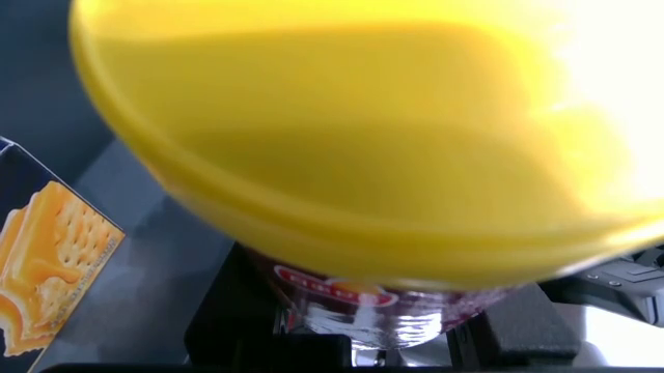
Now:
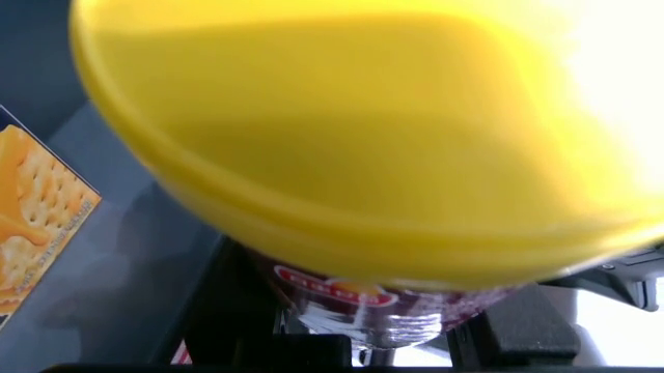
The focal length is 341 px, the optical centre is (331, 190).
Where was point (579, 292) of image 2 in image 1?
[588, 309]
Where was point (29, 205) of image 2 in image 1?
[64, 248]
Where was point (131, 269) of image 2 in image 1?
[153, 302]
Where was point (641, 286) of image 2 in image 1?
[651, 302]
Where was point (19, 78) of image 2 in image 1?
[50, 125]
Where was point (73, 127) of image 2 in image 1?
[98, 169]
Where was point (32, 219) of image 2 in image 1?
[66, 260]
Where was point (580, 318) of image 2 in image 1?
[589, 335]
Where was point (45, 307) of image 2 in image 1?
[76, 339]
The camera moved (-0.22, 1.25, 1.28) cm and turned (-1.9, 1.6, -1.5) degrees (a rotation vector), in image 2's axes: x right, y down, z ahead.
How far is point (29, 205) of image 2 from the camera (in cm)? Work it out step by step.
In image 1: (64, 248)
Lens distortion: small
Without the rotation = (64, 248) rotated by (1.9, -1.6, 1.5) degrees = (48, 230)
Shift in y = 230 - 205 = 25 px
Pixels from centre = 230 - 190 = 40 px
Depth = (focal length * move down - pixels from centre * move ahead) / shift = (341 * 1.25 - 40 * 1.28) / 25 = (426.25 - 51.2) / 25 = 375.05 / 25 = 15.0 cm
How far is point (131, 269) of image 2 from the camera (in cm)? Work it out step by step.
In image 1: (153, 302)
Lens distortion: small
Without the rotation = (153, 302) rotated by (1.9, -1.6, 1.5) degrees = (140, 286)
Shift in y = 286 - 269 = 17 px
Pixels from centre = 286 - 190 = 96 px
Depth = (focal length * move down - pixels from centre * move ahead) / shift = (341 * 1.25 - 96 * 1.28) / 17 = (426.25 - 122.88) / 17 = 303.37 / 17 = 17.8 cm
